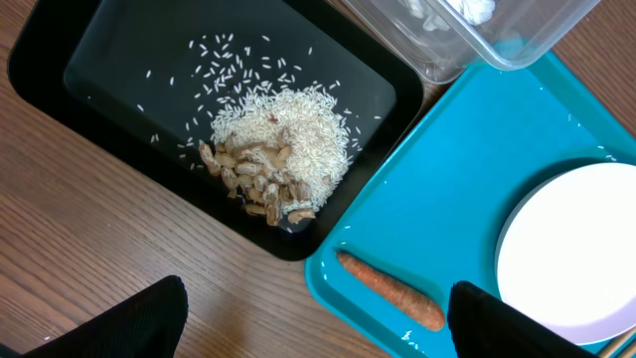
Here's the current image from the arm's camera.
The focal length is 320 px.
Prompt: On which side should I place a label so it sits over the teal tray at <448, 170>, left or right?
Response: Right.

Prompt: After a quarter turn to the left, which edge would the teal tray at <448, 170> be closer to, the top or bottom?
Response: Top.

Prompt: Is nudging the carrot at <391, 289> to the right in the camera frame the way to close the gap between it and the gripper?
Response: No.

